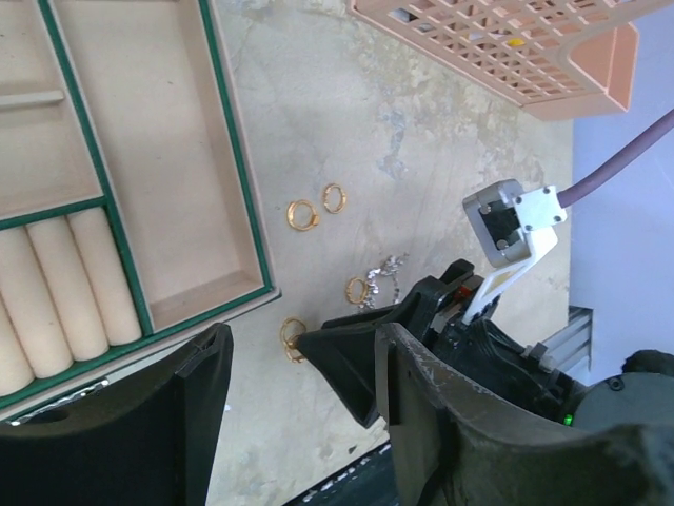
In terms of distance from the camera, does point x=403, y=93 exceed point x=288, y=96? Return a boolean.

true

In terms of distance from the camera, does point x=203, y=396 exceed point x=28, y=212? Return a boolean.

false

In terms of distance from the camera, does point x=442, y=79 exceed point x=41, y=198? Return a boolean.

true

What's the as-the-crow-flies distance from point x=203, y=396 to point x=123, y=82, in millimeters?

160 mm

